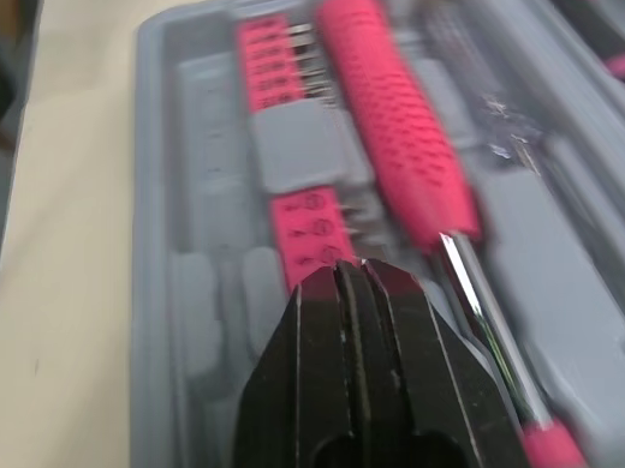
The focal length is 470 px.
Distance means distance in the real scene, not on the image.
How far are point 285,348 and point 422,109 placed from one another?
0.296ft

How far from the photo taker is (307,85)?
0.144 meters

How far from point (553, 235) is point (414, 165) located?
0.037 meters

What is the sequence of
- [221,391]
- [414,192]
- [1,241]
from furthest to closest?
1. [1,241]
2. [414,192]
3. [221,391]

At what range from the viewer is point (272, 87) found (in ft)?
0.463

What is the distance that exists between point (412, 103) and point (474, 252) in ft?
0.159

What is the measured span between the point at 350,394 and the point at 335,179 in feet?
0.230

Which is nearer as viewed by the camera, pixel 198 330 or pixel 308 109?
pixel 198 330

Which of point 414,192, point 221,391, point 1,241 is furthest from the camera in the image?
point 1,241

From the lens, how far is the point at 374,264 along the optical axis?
0.306 ft

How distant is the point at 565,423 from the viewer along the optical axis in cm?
9.1

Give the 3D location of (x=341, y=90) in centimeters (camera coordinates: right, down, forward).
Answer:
(0.9, -4.5, 14.6)

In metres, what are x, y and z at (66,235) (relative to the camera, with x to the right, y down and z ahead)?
(-0.073, 0.000, 0.141)

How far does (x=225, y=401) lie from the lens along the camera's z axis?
0.313ft

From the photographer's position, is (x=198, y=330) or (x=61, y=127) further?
(x=61, y=127)

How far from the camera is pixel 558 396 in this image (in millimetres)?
92

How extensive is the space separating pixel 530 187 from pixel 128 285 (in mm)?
109

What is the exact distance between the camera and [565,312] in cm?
9.9

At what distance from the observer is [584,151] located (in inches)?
4.75

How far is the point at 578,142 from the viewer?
0.122m

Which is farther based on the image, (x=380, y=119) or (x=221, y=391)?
(x=380, y=119)

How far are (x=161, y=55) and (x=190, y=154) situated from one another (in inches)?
1.49

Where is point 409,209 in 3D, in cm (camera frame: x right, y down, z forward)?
(2.4, -0.6, 11.6)
